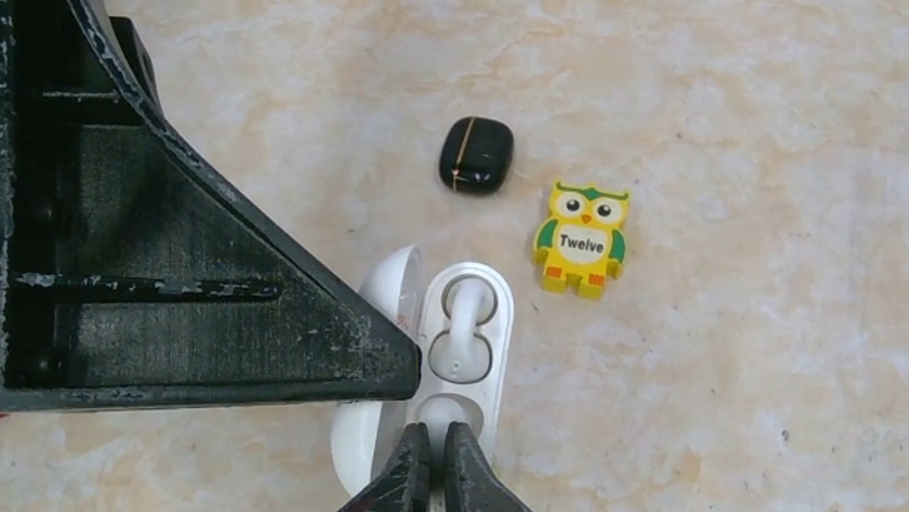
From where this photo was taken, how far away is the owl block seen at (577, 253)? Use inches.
15.0 inches.
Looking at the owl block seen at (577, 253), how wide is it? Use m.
0.052 metres.
